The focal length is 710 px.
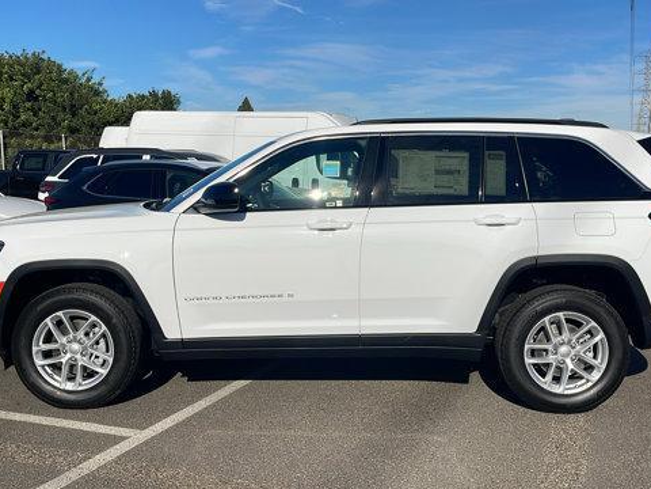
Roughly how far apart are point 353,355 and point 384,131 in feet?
4.81

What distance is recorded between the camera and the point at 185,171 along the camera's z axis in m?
9.07

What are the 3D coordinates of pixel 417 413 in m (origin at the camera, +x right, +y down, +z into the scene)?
(0.58, 1.07, 4.53)

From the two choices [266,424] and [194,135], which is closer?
[266,424]

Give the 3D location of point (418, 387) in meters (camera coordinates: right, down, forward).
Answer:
(0.65, 1.01, 5.02)

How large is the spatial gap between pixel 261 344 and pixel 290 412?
1.60 ft

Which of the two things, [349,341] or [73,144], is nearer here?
[349,341]

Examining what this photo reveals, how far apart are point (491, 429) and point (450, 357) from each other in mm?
529

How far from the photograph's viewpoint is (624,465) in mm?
3791

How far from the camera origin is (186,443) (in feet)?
13.4

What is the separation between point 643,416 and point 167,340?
3.04 meters

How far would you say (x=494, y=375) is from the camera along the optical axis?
5310 millimetres

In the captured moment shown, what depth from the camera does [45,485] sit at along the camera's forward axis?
3.56 meters

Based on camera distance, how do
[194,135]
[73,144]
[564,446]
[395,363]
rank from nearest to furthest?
1. [564,446]
2. [395,363]
3. [194,135]
4. [73,144]

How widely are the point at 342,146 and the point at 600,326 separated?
6.53ft

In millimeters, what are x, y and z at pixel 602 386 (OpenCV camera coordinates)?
(1751, 895, 4503)

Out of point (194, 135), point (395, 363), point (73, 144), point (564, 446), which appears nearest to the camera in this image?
point (564, 446)

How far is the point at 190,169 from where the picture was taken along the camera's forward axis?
9.08 meters

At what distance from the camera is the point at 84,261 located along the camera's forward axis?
449 centimetres

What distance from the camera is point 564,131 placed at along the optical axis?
463 cm

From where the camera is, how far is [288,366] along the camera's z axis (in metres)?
5.57

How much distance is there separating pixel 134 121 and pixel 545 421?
14.1 meters
